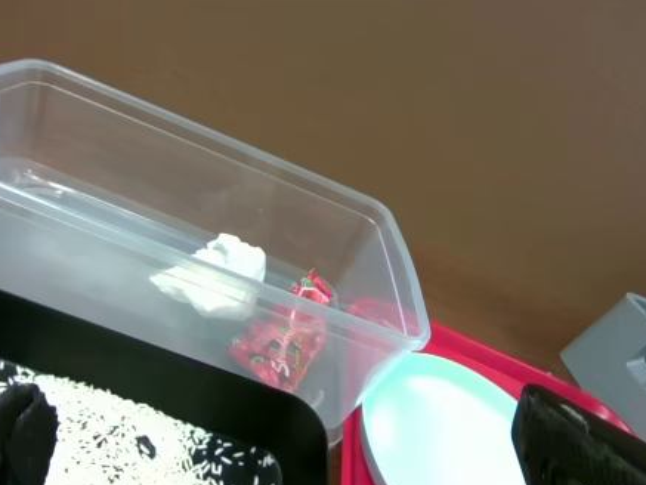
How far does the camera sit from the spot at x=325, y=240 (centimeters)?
approx. 43.0 cm
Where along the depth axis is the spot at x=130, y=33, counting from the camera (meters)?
approx. 0.519 m
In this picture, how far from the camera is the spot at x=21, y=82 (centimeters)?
approx. 33.5 cm
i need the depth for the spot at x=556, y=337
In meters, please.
approx. 0.625 m
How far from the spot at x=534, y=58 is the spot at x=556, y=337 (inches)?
approx. 13.3 in
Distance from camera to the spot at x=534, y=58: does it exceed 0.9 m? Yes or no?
no
